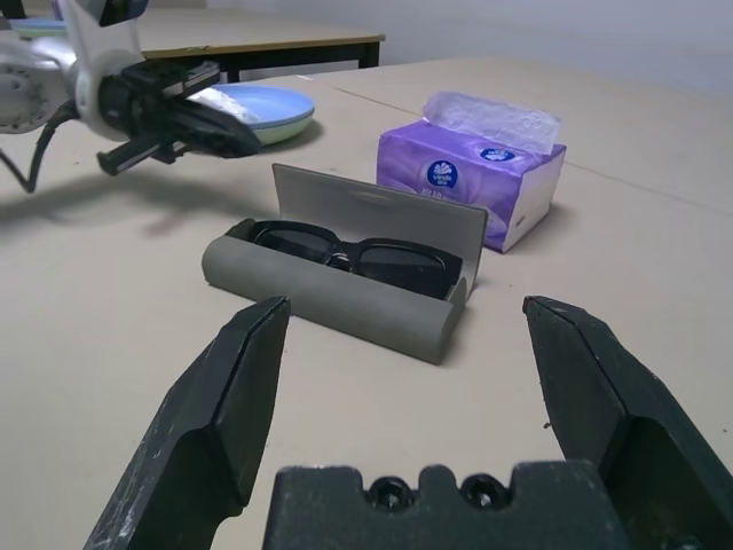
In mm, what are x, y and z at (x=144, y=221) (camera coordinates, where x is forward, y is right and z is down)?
(348, -168, -41)

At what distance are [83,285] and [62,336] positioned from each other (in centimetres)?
4.8

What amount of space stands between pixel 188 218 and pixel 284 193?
8.8 centimetres

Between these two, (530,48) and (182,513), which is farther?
(530,48)

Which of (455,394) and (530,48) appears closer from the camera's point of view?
(455,394)

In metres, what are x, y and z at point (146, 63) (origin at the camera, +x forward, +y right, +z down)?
(0.331, -0.160, -0.156)

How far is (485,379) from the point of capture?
0.228 metres

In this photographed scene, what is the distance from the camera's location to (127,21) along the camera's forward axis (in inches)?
12.67

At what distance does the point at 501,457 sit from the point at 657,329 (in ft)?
0.484

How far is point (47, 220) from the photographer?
34.4cm

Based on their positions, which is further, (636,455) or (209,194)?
(209,194)

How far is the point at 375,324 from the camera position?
0.242 metres

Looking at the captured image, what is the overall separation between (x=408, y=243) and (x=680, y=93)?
0.936 metres

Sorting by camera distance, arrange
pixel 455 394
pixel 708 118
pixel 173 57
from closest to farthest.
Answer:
pixel 455 394 < pixel 708 118 < pixel 173 57

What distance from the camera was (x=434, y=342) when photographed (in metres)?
0.229

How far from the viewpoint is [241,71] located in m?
1.335

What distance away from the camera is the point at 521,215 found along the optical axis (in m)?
0.333

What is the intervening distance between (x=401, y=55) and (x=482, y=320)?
60.60 inches

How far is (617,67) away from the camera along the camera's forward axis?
1.069 meters

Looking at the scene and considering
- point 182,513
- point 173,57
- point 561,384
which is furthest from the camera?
point 173,57

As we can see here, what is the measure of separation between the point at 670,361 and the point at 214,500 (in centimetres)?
25.3

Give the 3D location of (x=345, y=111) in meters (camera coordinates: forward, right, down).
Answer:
(0.658, -0.025, -0.238)

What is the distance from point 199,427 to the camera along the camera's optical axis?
0.249ft
